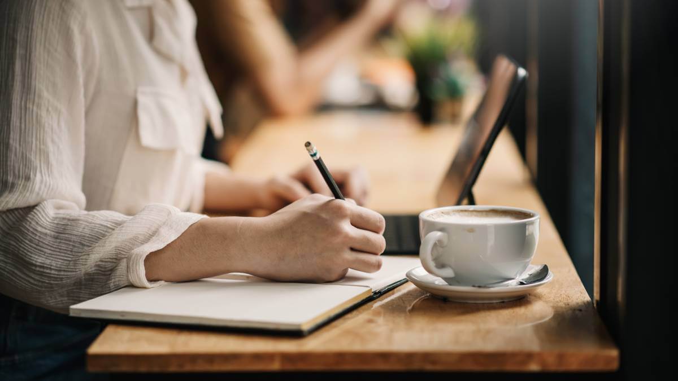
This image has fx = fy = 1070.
What depth would a depth sensor at the camera report for the shirt cuff @ (158,244)?

Around 107.1 cm

Which one is deeper in the image, the laptop or the white coffee cup?

The laptop

Camera-to-open notebook @ (247,300) range?

Around 101.3 cm

How long is the white saucer, measured along its longest visible side?

Around 13.5 cm

